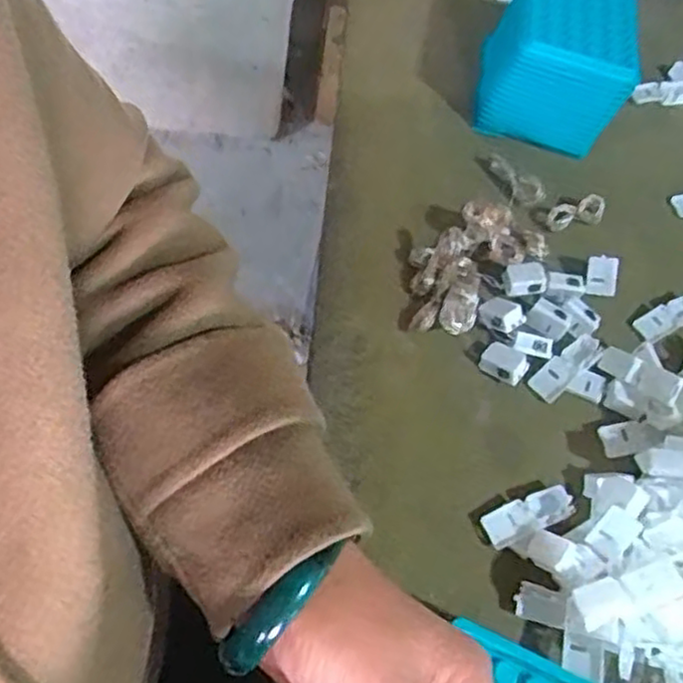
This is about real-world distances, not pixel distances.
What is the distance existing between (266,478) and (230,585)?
4.0cm

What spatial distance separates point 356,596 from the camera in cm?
24.8

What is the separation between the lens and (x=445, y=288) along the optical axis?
45.1 centimetres

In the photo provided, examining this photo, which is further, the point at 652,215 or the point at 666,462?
the point at 652,215

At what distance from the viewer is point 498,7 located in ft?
2.022

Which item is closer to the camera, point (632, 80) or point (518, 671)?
point (518, 671)

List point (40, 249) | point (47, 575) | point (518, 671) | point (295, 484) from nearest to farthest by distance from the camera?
point (40, 249), point (47, 575), point (295, 484), point (518, 671)

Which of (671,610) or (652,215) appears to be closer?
(671,610)

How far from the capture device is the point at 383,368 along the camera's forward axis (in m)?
0.439

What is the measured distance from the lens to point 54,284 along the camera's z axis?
19.6cm

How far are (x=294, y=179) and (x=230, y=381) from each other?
3.798 ft

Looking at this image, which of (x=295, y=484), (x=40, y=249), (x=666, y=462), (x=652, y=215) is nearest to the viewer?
(x=40, y=249)

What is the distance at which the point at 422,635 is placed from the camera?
251 mm

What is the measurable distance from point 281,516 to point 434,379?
0.210 metres

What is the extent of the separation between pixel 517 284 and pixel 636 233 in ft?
0.480

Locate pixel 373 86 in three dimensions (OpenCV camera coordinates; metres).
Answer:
(0.026, -0.205, 0.546)

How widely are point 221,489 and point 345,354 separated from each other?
18.9 centimetres

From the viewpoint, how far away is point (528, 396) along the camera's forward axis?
44.7cm

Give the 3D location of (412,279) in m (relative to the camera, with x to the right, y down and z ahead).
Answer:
(0.048, -0.042, 0.467)

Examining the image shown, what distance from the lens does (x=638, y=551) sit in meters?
0.378

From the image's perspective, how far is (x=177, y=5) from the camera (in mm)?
1088

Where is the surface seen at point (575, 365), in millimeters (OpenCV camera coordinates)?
(150, 15, 450)

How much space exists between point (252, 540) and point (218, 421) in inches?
1.79
